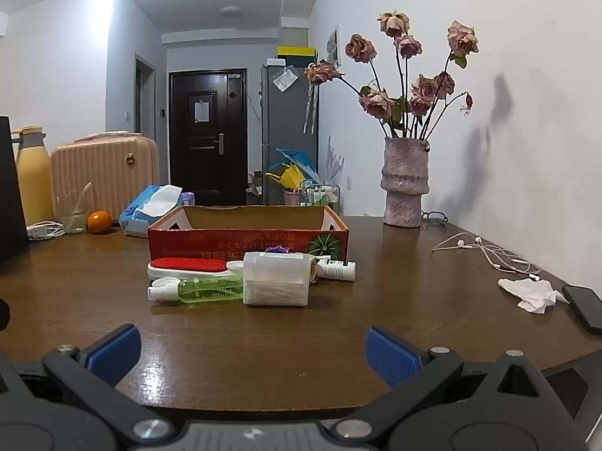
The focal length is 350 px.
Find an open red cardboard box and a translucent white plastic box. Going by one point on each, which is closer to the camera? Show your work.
Open red cardboard box: pixel (248, 236), depth ≈ 55.4 cm
Translucent white plastic box: pixel (277, 277), depth ≈ 43.0 cm
Compare the depths: 43.0 < 55.4
Closer to the camera: translucent white plastic box
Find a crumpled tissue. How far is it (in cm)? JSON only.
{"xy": [532, 291], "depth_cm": 42.2}
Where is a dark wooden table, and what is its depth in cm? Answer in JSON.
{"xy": [392, 263], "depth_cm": 59.4}
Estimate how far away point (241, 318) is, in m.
0.413
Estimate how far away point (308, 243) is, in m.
0.553
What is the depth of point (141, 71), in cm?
379.4
